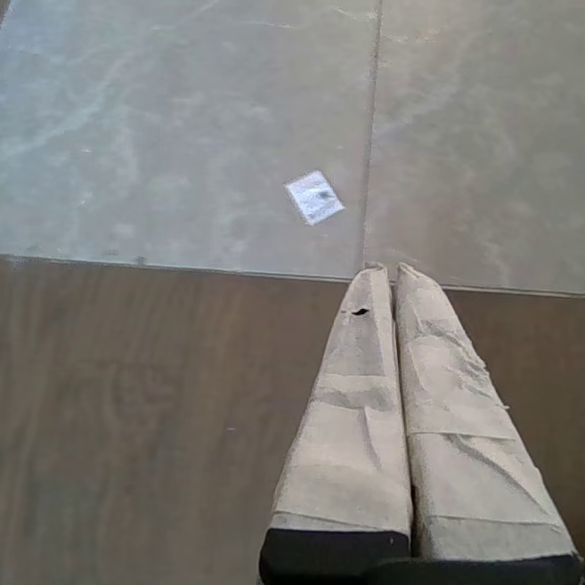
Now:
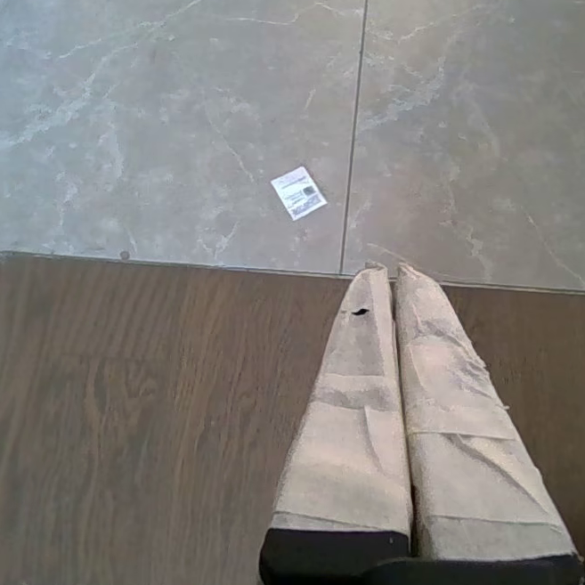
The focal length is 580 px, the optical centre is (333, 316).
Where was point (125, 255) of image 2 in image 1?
[140, 261]
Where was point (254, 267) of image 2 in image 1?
[270, 272]
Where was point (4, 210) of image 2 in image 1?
[18, 215]
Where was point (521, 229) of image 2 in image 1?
[537, 233]
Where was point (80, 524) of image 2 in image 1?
[99, 531]
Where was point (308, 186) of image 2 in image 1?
[324, 190]
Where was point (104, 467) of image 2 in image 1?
[122, 473]
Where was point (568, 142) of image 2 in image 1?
[584, 145]
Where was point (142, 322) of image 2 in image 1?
[158, 328]
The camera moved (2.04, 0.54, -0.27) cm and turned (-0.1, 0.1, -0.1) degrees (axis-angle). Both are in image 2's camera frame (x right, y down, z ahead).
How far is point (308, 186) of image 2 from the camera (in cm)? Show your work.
Match in image 1: (324, 190)
Lens distortion: small
Corrected for the turn = (324, 190) rotated by (0.1, -0.1, 0.1) degrees = (323, 189)
Shift in x = 323 - 308 = 15 px
Pixels from centre = 323 - 333 = -10 px
Depth = (focal length * move right - pixels from centre * move ahead) / shift = (580 * 2.04 - (-10) * (-0.27)) / 15 = (1183.2 - 2.7) / 15 = 1180.5 / 15 = 78.7 cm
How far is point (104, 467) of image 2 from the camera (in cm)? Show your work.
Match in image 1: (122, 473)
Lens distortion: small
Corrected for the turn = (122, 473) rotated by (0.1, -0.1, 0.1) degrees = (121, 472)
Shift in x = 121 - 104 = 17 px
Pixels from centre = 121 - 333 = -212 px
Depth = (focal length * move right - pixels from centre * move ahead) / shift = (580 * 2.04 - (-212) * (-0.27)) / 17 = (1183.2 - 57.24) / 17 = 1125.96 / 17 = 66.2 cm
